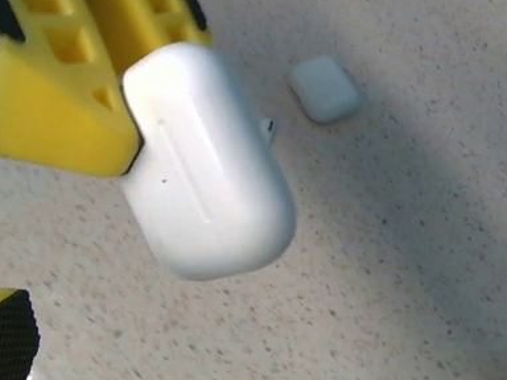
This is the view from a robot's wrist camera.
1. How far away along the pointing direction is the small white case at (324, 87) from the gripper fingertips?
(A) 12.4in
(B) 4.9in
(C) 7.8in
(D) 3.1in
A
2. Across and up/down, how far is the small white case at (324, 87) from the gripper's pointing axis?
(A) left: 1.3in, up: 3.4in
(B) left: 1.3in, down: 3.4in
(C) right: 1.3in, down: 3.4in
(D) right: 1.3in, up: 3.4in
C
